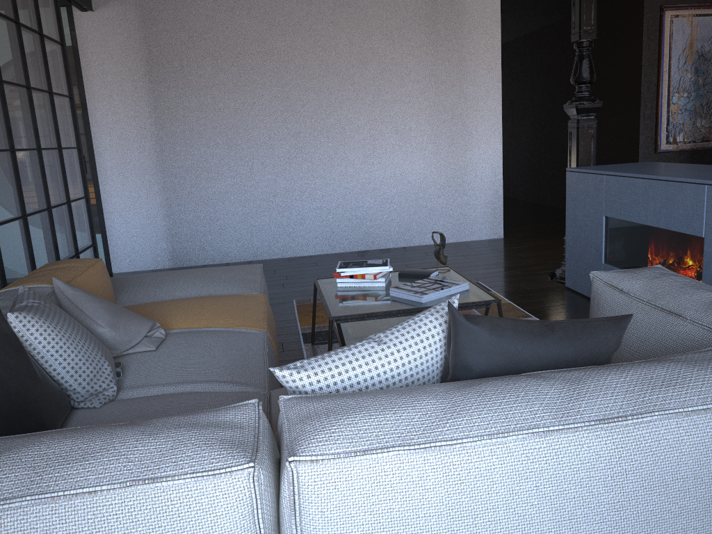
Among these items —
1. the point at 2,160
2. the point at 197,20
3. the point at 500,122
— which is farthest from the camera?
the point at 500,122

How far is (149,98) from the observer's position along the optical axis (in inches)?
224

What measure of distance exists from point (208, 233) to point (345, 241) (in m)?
1.34

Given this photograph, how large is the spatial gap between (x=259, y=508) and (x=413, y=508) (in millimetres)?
255

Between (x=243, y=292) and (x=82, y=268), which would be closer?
(x=82, y=268)

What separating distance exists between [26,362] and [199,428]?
2.78ft

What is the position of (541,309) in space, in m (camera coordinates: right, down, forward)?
(1.18, 0.24, 3.91)

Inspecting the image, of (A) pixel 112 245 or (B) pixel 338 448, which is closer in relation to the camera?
(B) pixel 338 448

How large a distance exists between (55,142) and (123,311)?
246 centimetres

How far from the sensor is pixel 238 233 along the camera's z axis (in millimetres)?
6051

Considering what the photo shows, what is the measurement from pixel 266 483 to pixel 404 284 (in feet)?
6.92

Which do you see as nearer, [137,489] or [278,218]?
[137,489]

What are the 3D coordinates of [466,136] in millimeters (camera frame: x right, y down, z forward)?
(1107, -1350, 6193)

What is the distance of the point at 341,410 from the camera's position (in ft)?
3.64

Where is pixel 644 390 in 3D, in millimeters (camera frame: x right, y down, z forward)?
(537, 223, 1149)

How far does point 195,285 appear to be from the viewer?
136 inches

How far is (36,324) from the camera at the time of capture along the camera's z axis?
1765 mm

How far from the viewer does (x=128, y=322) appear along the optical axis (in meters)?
2.25

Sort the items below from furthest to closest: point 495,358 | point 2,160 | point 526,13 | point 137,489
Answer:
1. point 526,13
2. point 2,160
3. point 495,358
4. point 137,489

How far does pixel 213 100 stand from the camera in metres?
5.77

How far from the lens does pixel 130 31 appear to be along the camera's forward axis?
5.54m

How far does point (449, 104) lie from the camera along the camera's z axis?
6101 millimetres

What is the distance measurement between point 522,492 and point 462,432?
0.14 metres
